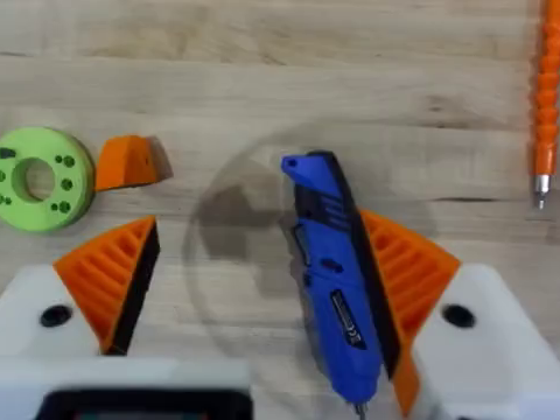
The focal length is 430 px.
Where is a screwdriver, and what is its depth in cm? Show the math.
Location: (334, 280)
Edges: (311, 153), (371, 397)
Apparent size = sqrt((371 - 311)^2 + (397 - 153)^2) = 251 px
True size: about 19.7 cm
Distance = focal length * true size / apparent size = 430 * 19.7 / 251 = 33.7 cm
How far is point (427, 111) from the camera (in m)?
0.35
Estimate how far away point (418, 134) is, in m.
0.36
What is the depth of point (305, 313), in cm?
37.3
